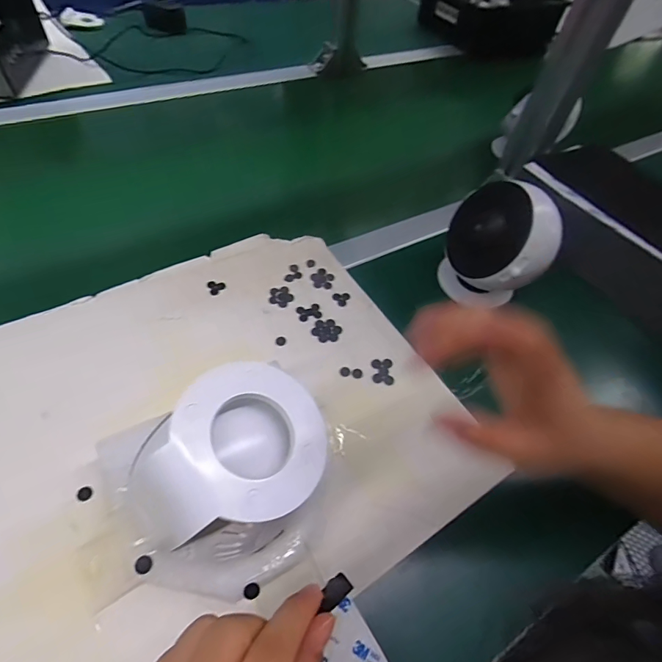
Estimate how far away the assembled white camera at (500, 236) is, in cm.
43.0
